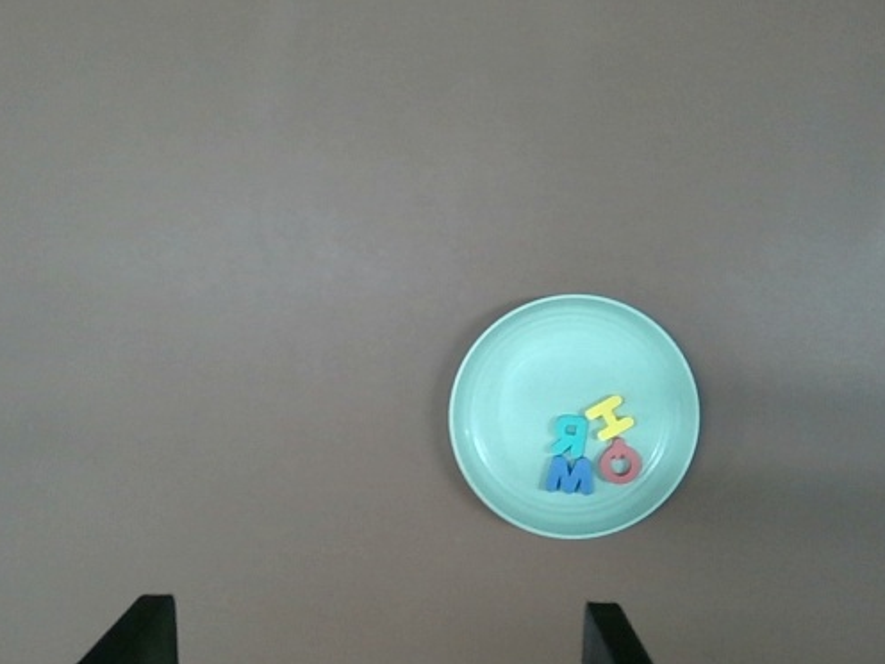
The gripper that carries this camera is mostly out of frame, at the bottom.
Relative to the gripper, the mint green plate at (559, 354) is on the right.
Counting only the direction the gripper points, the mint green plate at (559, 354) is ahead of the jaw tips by 16.5 inches.
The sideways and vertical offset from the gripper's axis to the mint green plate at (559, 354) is 4.8 inches right and 1.7 inches up.
